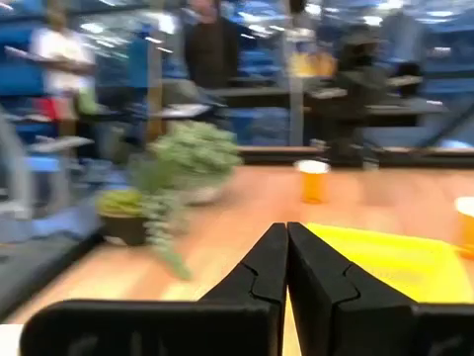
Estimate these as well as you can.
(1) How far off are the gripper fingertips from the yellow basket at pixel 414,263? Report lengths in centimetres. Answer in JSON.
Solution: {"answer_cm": 29.3}
